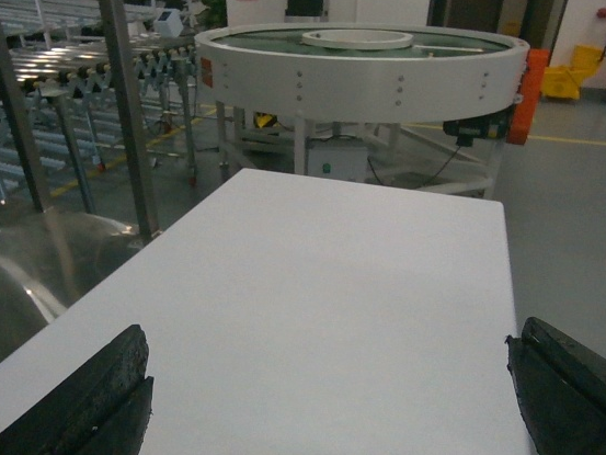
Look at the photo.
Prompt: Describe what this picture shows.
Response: A plain white tabletop with nothing on it sits between two dark gripper fingers, with a large round white machine and metal roller racks behind it in an industrial space.

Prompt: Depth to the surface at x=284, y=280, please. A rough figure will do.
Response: 570 millimeters.

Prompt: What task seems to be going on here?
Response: No clear task; the gripper is over an empty table

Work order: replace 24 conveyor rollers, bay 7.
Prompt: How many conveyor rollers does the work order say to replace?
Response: 24 rollers

